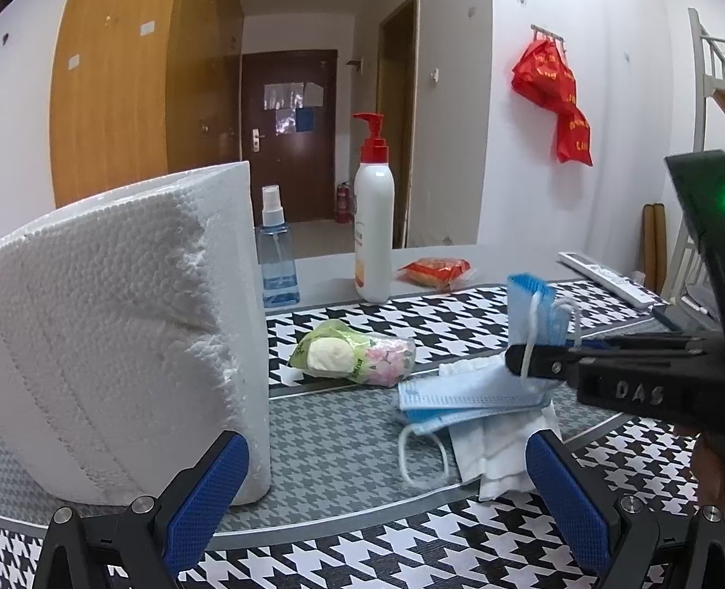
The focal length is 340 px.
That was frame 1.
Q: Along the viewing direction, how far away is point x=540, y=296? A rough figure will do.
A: Roughly 6 inches.
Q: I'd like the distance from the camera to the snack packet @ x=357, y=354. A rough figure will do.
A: About 9 inches.
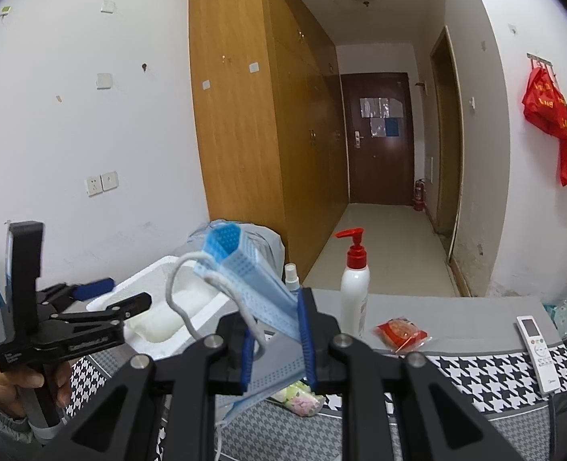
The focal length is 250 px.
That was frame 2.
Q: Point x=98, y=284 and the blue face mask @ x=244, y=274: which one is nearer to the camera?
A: The blue face mask @ x=244, y=274 is nearer the lens.
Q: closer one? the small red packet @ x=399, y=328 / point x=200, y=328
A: Point x=200, y=328 is closer to the camera.
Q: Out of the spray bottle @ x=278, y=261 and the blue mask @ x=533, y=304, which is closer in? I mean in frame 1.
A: The blue mask, it seems.
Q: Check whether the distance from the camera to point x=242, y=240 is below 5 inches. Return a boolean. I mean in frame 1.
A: False
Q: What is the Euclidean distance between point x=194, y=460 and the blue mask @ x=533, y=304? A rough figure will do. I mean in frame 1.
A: 7 inches
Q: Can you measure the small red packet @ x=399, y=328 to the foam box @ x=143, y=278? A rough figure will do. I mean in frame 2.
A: My estimate is 16 inches.
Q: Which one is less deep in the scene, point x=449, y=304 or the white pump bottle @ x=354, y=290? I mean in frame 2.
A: The white pump bottle @ x=354, y=290 sits closer.
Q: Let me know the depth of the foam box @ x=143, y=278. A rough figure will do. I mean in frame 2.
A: Around 13 inches.
